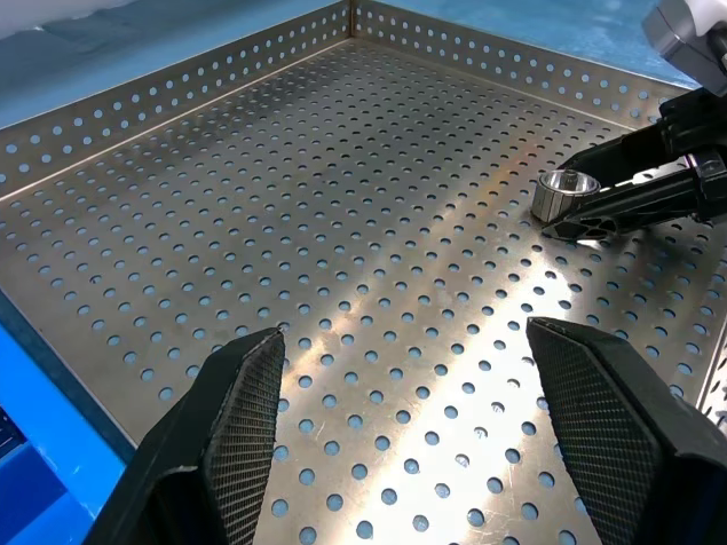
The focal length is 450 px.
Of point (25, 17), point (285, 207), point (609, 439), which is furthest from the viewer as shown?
point (25, 17)

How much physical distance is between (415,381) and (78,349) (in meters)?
0.172

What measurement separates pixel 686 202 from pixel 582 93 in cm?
19.3

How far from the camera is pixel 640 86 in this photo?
373mm

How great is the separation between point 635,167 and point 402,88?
0.212m

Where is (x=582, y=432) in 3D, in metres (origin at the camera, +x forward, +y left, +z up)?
(0.081, -0.040, -0.029)

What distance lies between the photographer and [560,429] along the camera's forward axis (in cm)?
9.2

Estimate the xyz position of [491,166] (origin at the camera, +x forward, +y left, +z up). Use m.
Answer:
(0.339, -0.096, 0.079)

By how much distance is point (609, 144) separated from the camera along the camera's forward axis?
0.975 ft

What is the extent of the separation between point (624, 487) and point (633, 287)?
0.230m

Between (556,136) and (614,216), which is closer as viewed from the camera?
(614,216)

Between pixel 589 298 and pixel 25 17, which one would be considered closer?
pixel 589 298

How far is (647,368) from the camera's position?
74mm

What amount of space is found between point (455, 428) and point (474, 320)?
6.2 cm

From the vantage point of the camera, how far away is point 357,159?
342 mm

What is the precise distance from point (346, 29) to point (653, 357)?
0.426 meters

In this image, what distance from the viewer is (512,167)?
0.337m

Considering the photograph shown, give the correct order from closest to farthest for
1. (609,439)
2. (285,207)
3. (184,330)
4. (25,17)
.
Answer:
(609,439) → (184,330) → (285,207) → (25,17)

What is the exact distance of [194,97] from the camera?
15.14 inches

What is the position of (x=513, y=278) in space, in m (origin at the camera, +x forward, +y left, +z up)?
(0.267, -0.088, -0.004)

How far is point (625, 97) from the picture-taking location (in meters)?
0.381

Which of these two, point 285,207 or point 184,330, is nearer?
point 184,330

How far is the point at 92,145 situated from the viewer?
33.9cm
